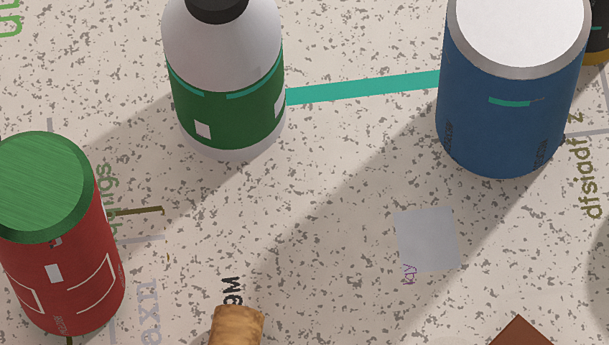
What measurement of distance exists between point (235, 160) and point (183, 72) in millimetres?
92

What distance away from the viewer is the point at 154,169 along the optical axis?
3.092ft

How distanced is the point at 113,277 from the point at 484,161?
19.2cm

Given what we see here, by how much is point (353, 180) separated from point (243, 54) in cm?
11.7

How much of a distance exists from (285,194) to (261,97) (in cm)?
6.8

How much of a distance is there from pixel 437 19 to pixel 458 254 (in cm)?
13.3

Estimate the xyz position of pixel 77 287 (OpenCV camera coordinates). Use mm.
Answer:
(-104, 53, 846)

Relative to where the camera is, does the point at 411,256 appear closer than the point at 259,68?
No

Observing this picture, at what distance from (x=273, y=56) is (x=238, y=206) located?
99 millimetres

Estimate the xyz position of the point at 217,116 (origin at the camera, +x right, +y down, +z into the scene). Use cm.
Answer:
(-4.2, -2.7, 89.3)

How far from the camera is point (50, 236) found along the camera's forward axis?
2.584ft

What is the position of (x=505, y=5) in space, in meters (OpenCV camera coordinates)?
(0.091, -0.076, 0.838)

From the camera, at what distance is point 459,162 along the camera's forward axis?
0.93m

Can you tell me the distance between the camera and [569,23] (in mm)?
834

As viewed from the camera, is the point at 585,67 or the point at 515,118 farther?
the point at 585,67

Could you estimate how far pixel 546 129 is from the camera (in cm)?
88.8

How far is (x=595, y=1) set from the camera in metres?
0.90

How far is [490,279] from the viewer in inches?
36.04

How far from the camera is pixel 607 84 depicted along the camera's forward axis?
957 mm

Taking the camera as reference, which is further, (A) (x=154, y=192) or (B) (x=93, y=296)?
(A) (x=154, y=192)

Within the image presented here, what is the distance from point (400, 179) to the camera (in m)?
0.94
